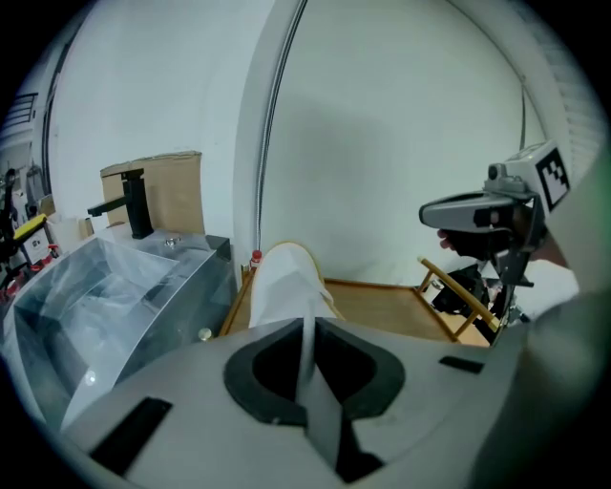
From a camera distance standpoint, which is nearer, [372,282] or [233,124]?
[233,124]

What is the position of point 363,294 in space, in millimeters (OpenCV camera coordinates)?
(187, 166, 450)

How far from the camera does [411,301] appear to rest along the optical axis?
45.3 cm

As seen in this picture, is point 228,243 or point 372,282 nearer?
point 228,243

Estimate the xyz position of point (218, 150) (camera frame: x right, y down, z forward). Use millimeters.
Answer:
(-206, -220, 266)

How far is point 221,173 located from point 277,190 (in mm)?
212

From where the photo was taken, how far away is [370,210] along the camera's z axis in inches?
21.09

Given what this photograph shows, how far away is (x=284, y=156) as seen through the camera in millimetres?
428

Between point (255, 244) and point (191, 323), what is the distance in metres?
0.378

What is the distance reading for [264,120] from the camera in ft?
1.164

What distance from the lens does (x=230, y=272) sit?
1.193 feet

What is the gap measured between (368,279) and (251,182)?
686mm

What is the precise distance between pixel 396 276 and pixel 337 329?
31.52 inches

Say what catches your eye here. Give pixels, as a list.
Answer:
- slipper (284, 282)

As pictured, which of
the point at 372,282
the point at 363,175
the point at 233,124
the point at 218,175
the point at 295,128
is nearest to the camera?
the point at 233,124

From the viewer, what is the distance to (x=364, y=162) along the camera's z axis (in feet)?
1.477

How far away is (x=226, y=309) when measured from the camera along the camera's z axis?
34.5 centimetres

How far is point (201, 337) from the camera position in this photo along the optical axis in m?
0.203
